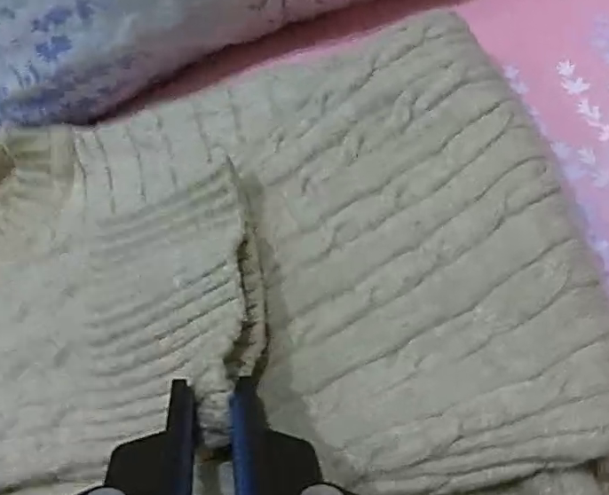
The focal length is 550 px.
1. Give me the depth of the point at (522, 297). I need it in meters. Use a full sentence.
The image puts the point at (522, 297) at a depth of 0.111 m.
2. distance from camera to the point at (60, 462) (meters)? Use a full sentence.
The camera is separated from the point at (60, 462) by 0.132 m.
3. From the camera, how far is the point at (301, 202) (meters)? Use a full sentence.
From the viewpoint of this photo, the point at (301, 202) is 0.155 m away.
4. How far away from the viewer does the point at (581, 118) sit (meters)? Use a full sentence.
From the viewpoint of this photo, the point at (581, 118) is 0.156 m away.
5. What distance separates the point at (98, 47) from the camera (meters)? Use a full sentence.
The camera is separated from the point at (98, 47) by 0.199 m.
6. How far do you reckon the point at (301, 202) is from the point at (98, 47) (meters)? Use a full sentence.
The distance from the point at (301, 202) to the point at (98, 47) is 0.115 m.
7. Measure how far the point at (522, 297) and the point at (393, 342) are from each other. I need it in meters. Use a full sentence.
Between the point at (522, 297) and the point at (393, 342), the distance is 0.031 m.
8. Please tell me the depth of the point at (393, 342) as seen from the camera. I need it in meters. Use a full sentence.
The camera is separated from the point at (393, 342) by 0.122 m.
